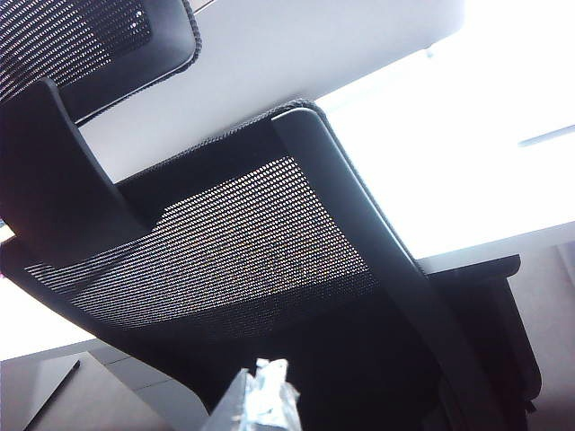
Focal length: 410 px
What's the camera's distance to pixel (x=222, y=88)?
It's about 117.4 cm away.
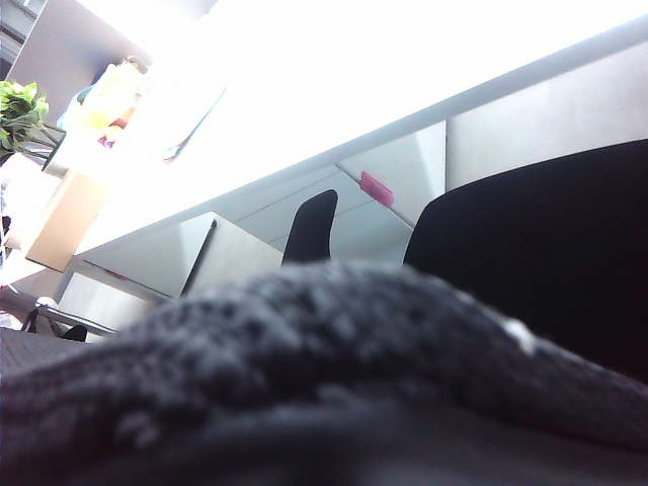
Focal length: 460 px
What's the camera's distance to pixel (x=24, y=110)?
It's about 131.0 cm away.
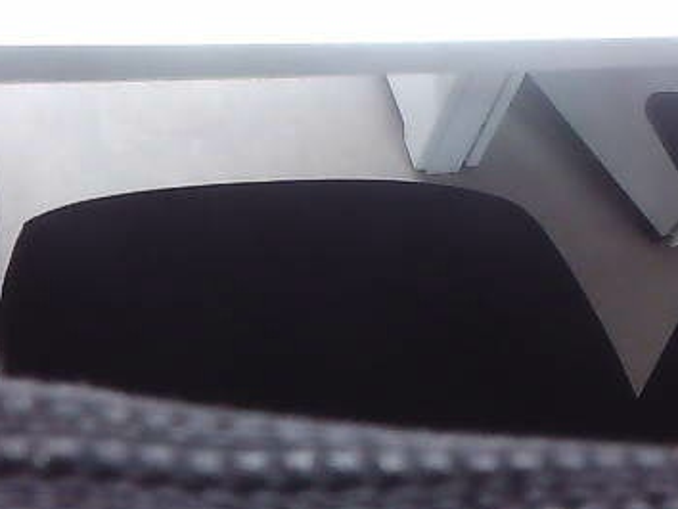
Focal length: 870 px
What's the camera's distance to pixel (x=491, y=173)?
It's about 157.9 cm away.
